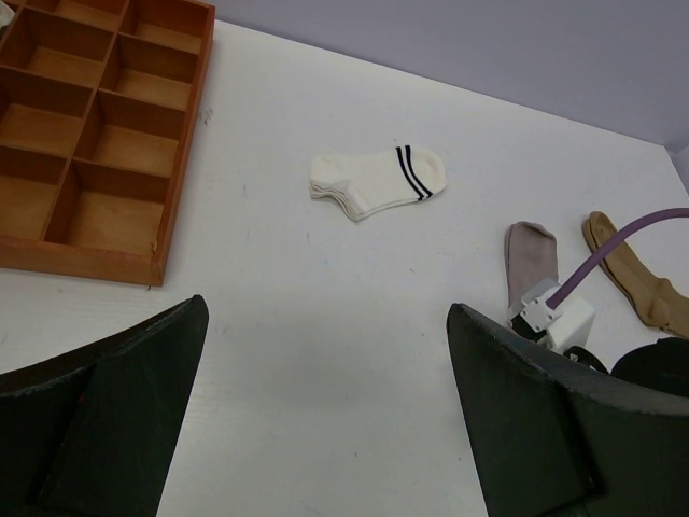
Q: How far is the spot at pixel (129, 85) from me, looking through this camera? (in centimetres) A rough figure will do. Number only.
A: 46
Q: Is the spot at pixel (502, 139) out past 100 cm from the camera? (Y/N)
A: N
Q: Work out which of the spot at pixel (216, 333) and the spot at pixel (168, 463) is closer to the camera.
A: spot at pixel (168, 463)
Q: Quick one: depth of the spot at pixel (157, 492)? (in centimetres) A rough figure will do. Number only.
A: 11
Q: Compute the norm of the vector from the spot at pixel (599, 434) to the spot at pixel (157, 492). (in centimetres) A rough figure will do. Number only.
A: 11
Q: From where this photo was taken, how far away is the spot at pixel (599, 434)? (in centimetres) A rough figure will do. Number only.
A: 6
